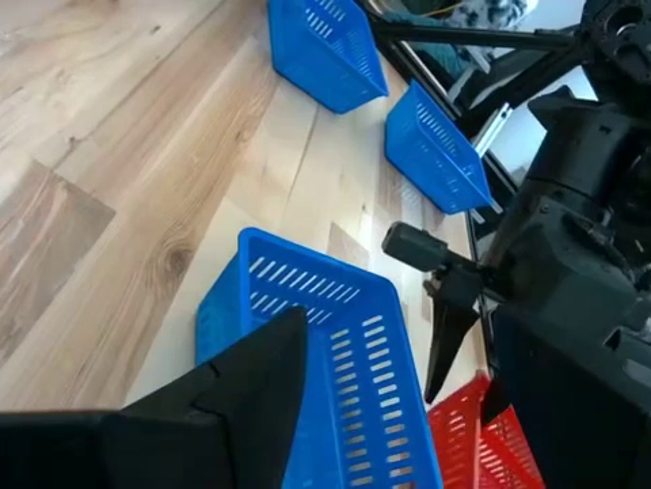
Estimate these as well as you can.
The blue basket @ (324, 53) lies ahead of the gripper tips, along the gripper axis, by 34.2 centimetres.
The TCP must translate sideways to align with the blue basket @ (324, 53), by 4.5 centimetres to the left.
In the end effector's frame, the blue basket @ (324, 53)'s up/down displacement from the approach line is 8.7 centimetres up.
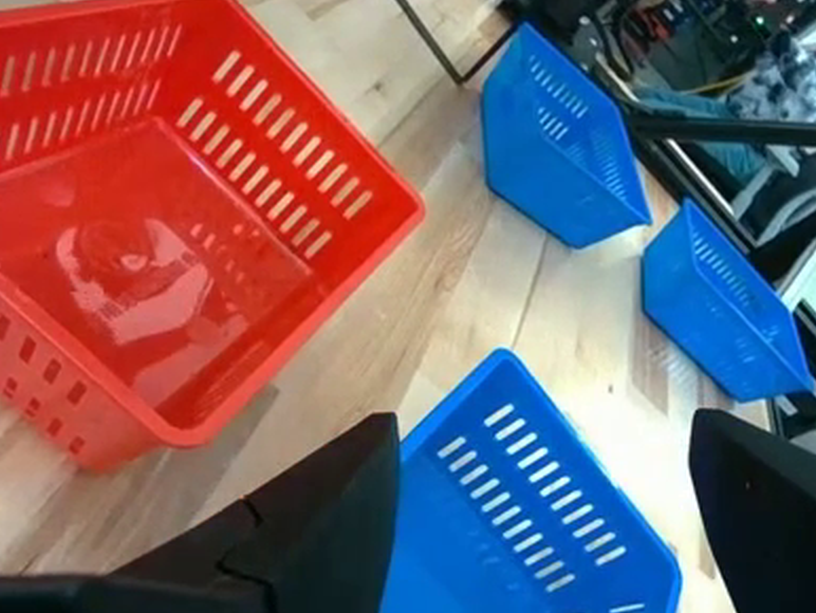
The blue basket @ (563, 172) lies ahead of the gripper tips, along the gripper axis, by 35.3 centimetres.
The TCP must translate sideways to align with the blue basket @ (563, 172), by 4.1 centimetres to the right.
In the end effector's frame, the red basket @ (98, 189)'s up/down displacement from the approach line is 1.8 centimetres up.
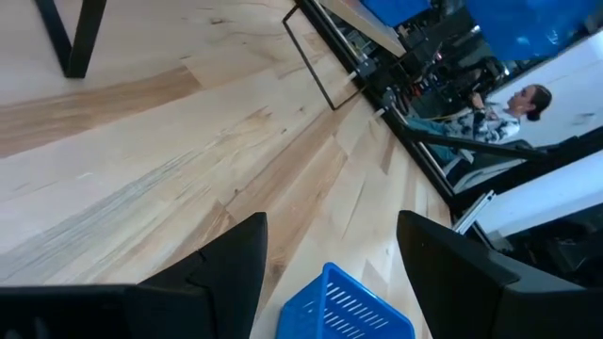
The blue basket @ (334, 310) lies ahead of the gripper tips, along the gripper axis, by 10.4 centimetres.
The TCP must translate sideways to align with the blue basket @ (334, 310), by 1.4 centimetres to the right.
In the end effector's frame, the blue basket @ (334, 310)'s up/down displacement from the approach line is 14.0 centimetres down.
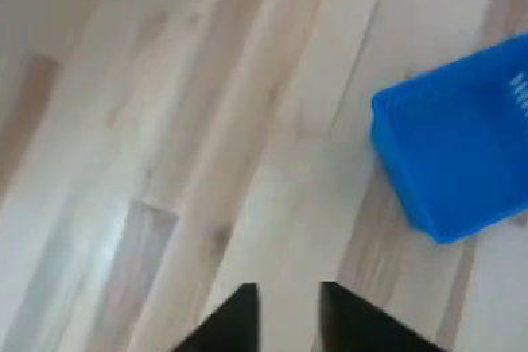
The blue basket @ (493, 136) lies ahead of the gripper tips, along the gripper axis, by 27.7 centimetres.
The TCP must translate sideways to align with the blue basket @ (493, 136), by 19.8 centimetres to the right.
